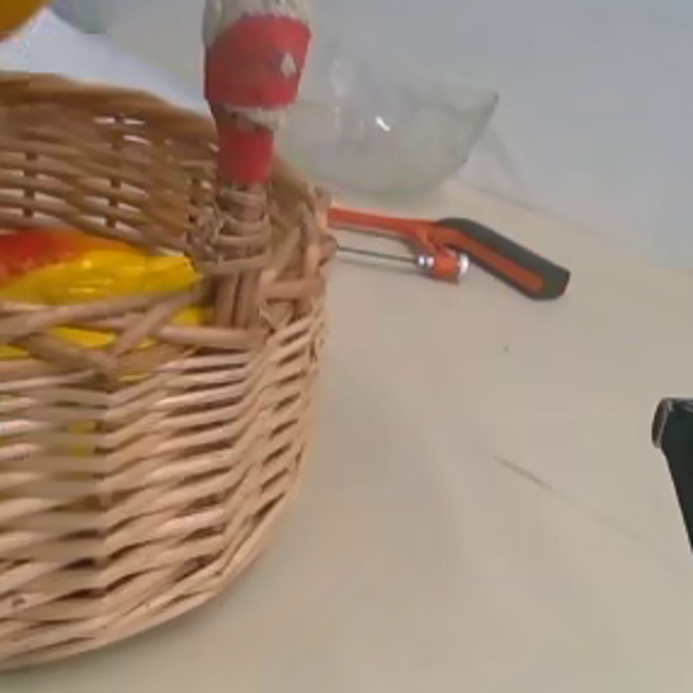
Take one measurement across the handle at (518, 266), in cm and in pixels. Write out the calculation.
Physical size ~ 9.1 cm
Opposite edges: (437, 223), (565, 292)
Apparent size = sqrt((565 - 437)**2 + (292 - 223)**2) = 145 px
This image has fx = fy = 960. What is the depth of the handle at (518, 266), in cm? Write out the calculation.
Distance = focal length * physical size / apparent size = 960 * 9.1 / 145 = 60.2 cm
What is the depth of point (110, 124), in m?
0.367
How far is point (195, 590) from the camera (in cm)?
25.4
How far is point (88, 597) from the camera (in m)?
0.233
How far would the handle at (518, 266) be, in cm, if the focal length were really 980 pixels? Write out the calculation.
Distance = focal length * physical size / apparent size = 980 * 9.1 / 145 = 61.5 cm
